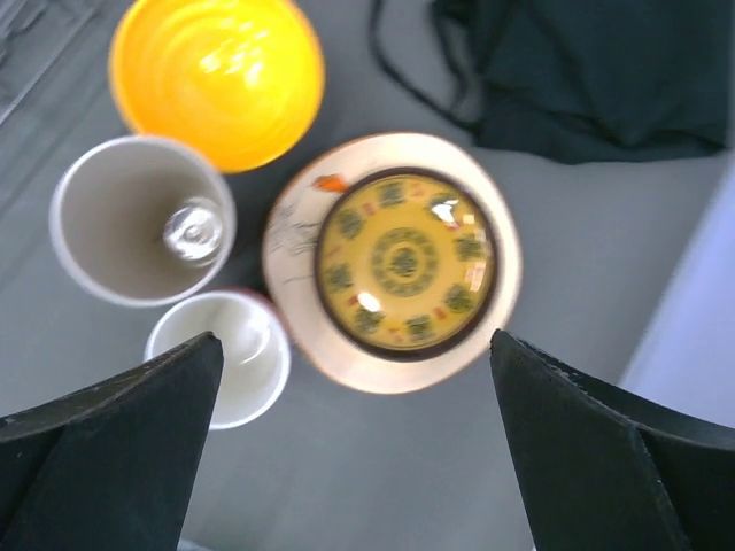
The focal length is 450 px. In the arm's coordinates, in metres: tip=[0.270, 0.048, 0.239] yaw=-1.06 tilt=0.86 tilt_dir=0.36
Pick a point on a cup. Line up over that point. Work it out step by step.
Cup: at (116, 203)
Going straight down, the gripper lands at: (312, 298)
Offset right in the image ~ -0.122 m
Offset up in the image ~ 0.062 m
Image right, in the arm's axes = (cos(yaw), sin(yaw)) = (cos(-1.06), sin(-1.06)) = (0.489, -0.872)
Image up, in the arm's axes = (-sin(yaw), cos(yaw)) = (0.872, 0.489)
Move = offset right * image right + offset up * image up = -0.122 * (0.489, -0.872) + 0.062 * (0.872, 0.489) = (-0.006, 0.137) m
Target = tip + move = (0.270, 0.048) + (-0.006, 0.137) = (0.264, 0.185) m
Length of the move = sqrt((-0.006)**2 + 0.137**2) = 0.137 m
Lined up to begin with (within 0.02 m)? 0.137 >= 0.02, so no
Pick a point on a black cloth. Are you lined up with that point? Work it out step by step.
Black cloth: at (588, 79)
Going straight down, the gripper lands at: (312, 298)
Offset right in the image ~ 0.211 m
Offset up in the image ~ 0.173 m
Image right, in the arm's axes = (cos(yaw), sin(yaw)) = (cos(-1.06), sin(-1.06)) = (0.489, -0.872)
Image up, in the arm's axes = (-sin(yaw), cos(yaw)) = (0.872, 0.489)
Move = offset right * image right + offset up * image up = 0.211 * (0.489, -0.872) + 0.173 * (0.872, 0.489) = (0.254, -0.099) m
Target = tip + move = (0.270, 0.048) + (0.254, -0.099) = (0.524, -0.051) m
Length of the move = sqrt(0.254**2 + (-0.099)**2) = 0.273 m
Lined up (within 0.02 m)? 0.273 >= 0.02, so no
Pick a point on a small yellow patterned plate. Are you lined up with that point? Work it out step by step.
Small yellow patterned plate: at (404, 257)
Going straight down, the gripper lands at: (312, 298)
Offset right in the image ~ 0.074 m
Offset up in the image ~ 0.033 m
Image right, in the arm's axes = (cos(yaw), sin(yaw)) = (cos(-1.06), sin(-1.06)) = (0.489, -0.872)
Image up, in the arm's axes = (-sin(yaw), cos(yaw)) = (0.872, 0.489)
Move = offset right * image right + offset up * image up = 0.074 * (0.489, -0.872) + 0.033 * (0.872, 0.489) = (0.065, -0.048) m
Target = tip + move = (0.270, 0.048) + (0.065, -0.048) = (0.335, 0.000) m
Length of the move = sqrt(0.065**2 + (-0.048)**2) = 0.081 m
Lined up (within 0.02 m)? 0.081 >= 0.02, so no
